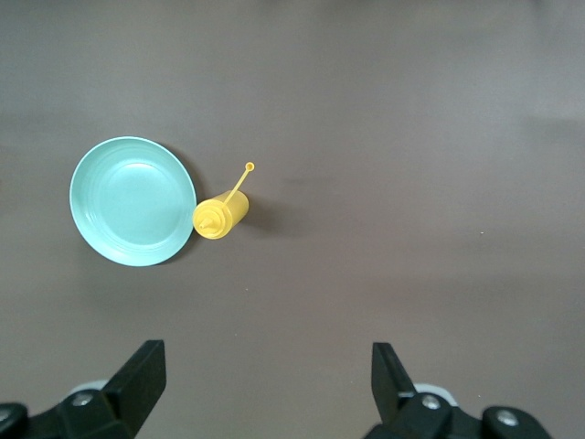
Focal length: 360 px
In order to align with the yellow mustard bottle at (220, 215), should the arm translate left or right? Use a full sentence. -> With respect to the fingers, the yellow mustard bottle at (220, 215) is located on the left.
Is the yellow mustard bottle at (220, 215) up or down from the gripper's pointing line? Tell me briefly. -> Shift up.
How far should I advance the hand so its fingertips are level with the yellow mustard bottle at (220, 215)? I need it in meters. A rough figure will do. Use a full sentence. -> Along where the gripper points, the separation between its tips and the yellow mustard bottle at (220, 215) is 0.25 m.
